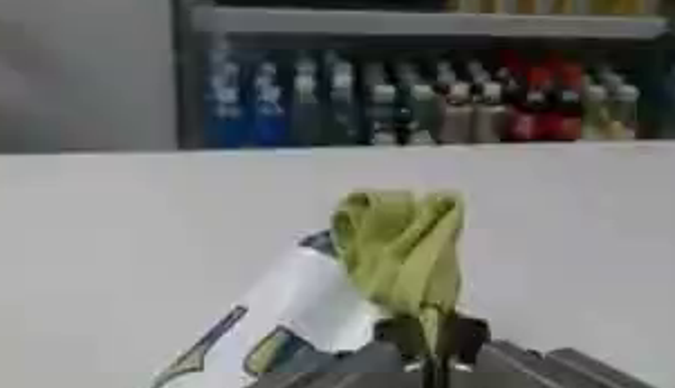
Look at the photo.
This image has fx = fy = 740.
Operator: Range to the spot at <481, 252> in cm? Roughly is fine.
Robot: About 50 centimeters from the camera.
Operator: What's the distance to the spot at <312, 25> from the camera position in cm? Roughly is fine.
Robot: Depth: 129 centimeters.
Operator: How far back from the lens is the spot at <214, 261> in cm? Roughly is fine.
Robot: 48 centimeters from the camera.
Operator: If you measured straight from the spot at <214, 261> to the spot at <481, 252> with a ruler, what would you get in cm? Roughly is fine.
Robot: Close to 18 centimeters.
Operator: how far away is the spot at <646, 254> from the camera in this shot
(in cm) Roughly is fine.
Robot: 50 centimeters from the camera.
